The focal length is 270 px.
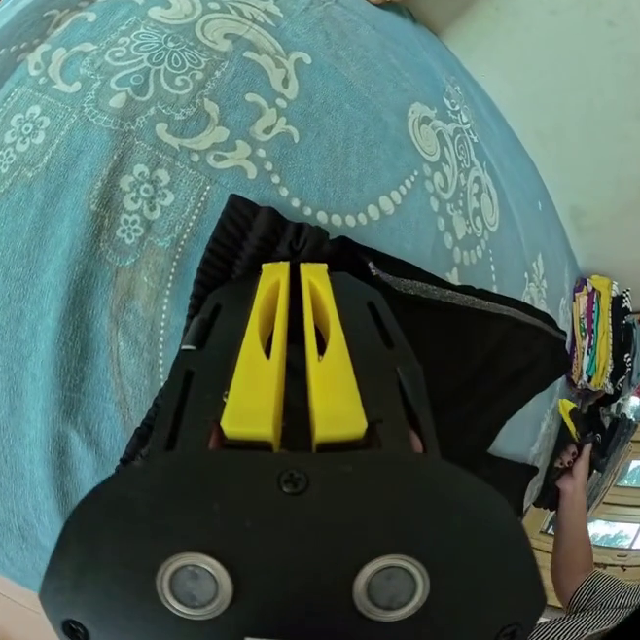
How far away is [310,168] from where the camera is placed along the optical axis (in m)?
0.22

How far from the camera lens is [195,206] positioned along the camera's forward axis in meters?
0.17

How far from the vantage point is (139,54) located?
12.3cm

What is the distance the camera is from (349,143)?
24.2 centimetres

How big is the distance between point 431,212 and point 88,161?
14.16 inches

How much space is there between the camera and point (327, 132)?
0.749ft

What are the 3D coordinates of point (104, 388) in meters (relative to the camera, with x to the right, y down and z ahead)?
(-0.140, 0.052, 0.145)

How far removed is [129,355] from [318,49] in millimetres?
367

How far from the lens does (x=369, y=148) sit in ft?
0.84

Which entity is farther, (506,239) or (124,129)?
(506,239)

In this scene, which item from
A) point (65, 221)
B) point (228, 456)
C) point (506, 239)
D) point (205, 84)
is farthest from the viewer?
point (506, 239)

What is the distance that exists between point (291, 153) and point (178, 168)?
100 millimetres

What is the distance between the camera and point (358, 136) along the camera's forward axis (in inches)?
9.77

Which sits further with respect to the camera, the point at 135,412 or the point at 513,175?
the point at 513,175

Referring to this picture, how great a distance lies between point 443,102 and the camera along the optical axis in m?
0.34

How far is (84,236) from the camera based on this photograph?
13.0cm

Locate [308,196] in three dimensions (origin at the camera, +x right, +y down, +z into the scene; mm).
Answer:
(-9, -106, 221)

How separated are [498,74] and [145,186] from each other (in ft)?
2.51

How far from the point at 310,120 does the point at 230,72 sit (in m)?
0.09

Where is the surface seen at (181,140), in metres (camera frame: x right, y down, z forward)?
(-0.105, -0.133, 0.159)

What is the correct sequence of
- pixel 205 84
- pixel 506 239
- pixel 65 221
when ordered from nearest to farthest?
1. pixel 65 221
2. pixel 205 84
3. pixel 506 239

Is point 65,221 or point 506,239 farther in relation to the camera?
point 506,239

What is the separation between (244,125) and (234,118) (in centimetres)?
1.1
